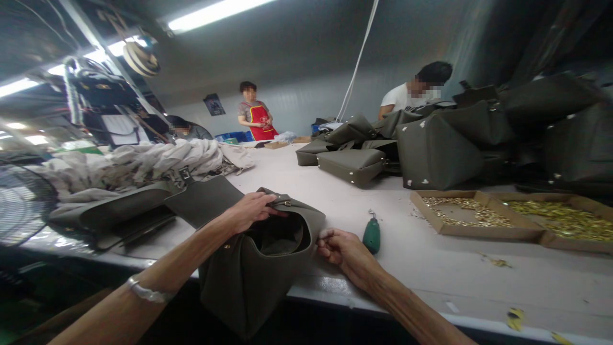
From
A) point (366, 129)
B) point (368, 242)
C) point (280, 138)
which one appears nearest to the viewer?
point (368, 242)

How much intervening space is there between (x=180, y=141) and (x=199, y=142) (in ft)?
0.268

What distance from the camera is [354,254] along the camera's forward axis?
0.778 feet

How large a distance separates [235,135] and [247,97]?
2.530 metres

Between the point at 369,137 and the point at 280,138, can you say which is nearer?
the point at 369,137

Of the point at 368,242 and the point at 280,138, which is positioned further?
the point at 280,138

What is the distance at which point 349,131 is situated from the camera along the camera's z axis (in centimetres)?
75.4

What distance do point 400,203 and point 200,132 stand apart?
2.529m

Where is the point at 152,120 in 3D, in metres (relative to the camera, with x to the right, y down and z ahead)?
(-0.932, -0.439, 0.960)

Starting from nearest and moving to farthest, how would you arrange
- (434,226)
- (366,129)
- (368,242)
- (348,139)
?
(368,242) < (434,226) < (366,129) < (348,139)

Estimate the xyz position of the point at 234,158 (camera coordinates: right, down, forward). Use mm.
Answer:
(-369, -107, 859)

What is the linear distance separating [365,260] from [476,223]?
30.7cm

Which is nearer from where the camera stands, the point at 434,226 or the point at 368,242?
the point at 368,242

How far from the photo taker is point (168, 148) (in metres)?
0.677

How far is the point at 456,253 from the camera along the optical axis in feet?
0.903

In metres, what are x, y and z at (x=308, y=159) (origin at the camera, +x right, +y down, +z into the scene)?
(0.045, -0.088, 0.752)

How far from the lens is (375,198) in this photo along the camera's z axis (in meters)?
0.468

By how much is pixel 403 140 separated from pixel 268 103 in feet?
13.518

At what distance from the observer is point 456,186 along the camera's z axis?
41.9 cm

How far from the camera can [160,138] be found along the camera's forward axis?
102.8 centimetres

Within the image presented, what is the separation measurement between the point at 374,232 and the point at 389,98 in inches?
64.87

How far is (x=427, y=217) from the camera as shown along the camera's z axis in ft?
1.207

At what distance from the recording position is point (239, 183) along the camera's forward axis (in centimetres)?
72.0
